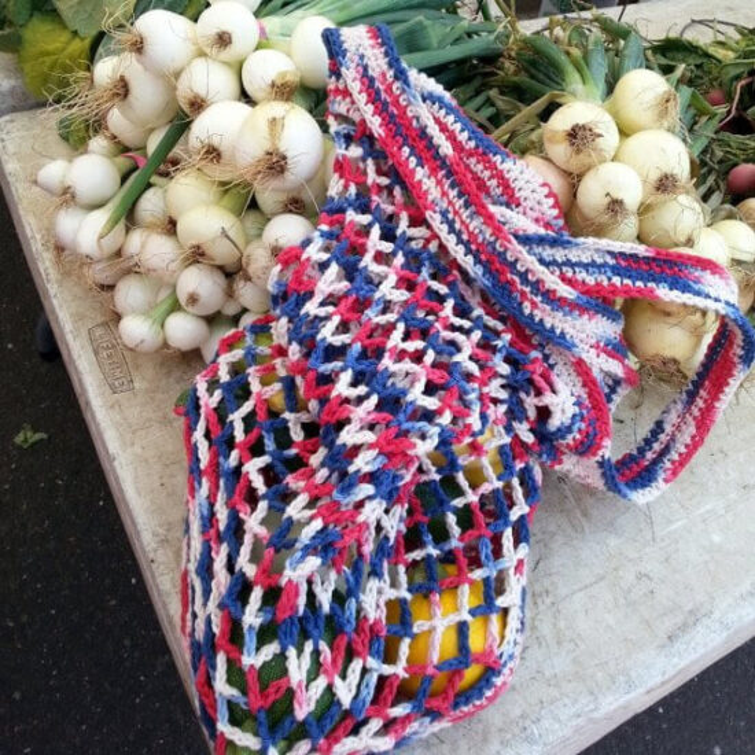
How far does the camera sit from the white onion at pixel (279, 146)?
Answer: approximately 0.733m
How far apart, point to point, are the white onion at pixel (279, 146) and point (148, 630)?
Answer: approximately 0.510m
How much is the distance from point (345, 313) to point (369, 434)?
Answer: approximately 0.079m
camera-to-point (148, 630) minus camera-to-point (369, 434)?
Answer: approximately 0.423m
